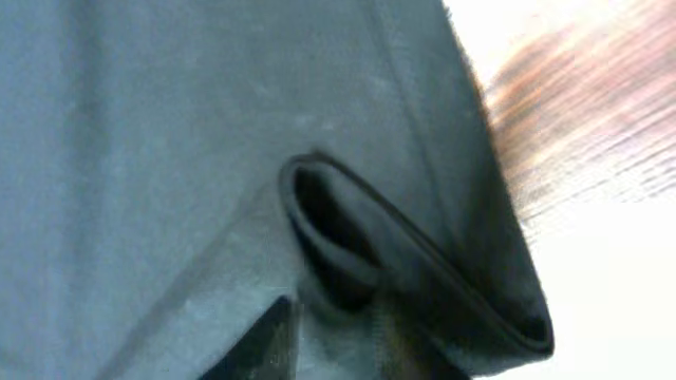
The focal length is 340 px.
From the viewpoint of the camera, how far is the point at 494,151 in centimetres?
8.6

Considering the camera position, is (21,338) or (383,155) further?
(21,338)

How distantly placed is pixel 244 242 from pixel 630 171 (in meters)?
0.11

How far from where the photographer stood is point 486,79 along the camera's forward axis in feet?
0.27

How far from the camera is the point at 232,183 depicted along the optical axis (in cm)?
11.4

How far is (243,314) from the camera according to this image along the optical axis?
5.09 inches

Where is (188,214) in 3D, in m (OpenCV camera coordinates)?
(-0.054, 0.010, 0.127)

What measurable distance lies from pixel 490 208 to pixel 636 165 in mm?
32

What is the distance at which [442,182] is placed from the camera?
3.52 inches

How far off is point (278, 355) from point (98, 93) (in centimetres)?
11.8

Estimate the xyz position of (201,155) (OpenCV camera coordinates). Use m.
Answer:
(-0.046, -0.011, 0.117)

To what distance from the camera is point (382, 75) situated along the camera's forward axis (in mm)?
87

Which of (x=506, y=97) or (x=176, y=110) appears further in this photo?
(x=176, y=110)

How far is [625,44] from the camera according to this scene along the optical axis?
7.2 centimetres

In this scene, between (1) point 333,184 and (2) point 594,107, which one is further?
(1) point 333,184

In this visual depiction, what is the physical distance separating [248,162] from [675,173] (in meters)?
0.11

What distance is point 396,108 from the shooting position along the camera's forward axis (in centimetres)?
8.8

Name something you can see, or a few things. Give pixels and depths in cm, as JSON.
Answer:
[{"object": "hem", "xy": [349, 232], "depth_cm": 10.1}]
